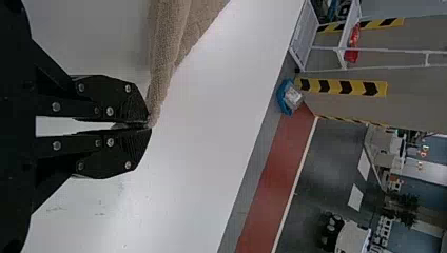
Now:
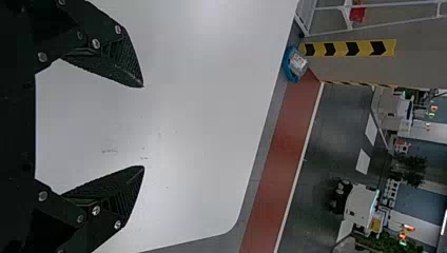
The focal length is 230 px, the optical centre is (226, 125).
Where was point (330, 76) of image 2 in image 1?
[324, 111]
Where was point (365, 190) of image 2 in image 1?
[356, 228]
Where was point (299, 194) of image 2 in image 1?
[289, 229]
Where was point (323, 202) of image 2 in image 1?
[313, 239]
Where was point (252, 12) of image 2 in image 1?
[238, 59]
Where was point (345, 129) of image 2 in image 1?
[338, 163]
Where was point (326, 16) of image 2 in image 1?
[321, 55]
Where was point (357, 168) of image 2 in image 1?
[350, 203]
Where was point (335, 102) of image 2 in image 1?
[329, 136]
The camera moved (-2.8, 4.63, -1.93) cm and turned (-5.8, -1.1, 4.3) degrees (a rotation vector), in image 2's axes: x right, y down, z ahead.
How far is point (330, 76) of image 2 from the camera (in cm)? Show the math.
In image 1: (324, 111)
Lens distortion: small
With the camera's turn undone = (324, 111) rotated by (5.8, 1.1, -4.3) degrees = (328, 80)
Disparity in y = 80 - 76 = 4 px, too small to triangulate
Depth ≈ 258.7 cm
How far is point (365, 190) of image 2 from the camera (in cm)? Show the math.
In image 1: (356, 228)
Lens distortion: small
With the camera's turn undone = (356, 228) rotated by (5.8, 1.1, -4.3) degrees = (363, 192)
Disparity in x = 363 - 365 = -2 px, too small to triangulate
Depth ≈ 421.9 cm
